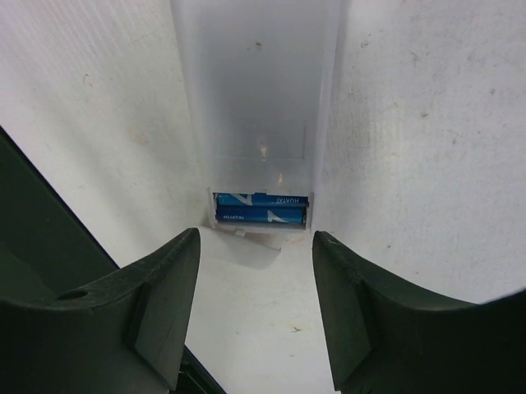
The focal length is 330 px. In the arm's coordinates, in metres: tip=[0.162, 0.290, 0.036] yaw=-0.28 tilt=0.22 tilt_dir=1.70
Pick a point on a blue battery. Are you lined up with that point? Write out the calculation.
Blue battery: pixel (225, 213)
Spot straight below the gripper: (258, 214)
Offset right in the picture ≈ -0.016 m
Offset up in the picture ≈ -0.002 m
Picture right, in the arm's axes = (cos(yaw), sin(yaw)) = (cos(-0.28), sin(-0.28)) = (0.961, -0.276)
Picture up, in the arm's axes = (-sin(yaw), cos(yaw)) = (0.276, 0.961)
Move = offset right · picture right + offset up · picture up = -0.016 · (0.961, -0.276) + (-0.002) · (0.276, 0.961) = (-0.016, 0.002) m
Target = tip + move = (0.162, 0.290) + (-0.016, 0.002) = (0.146, 0.292) m
Length of the move = √((-0.016)² + 0.002²) = 0.016 m
Lined up (within 0.02 m)? 0.016 < 0.02, so yes
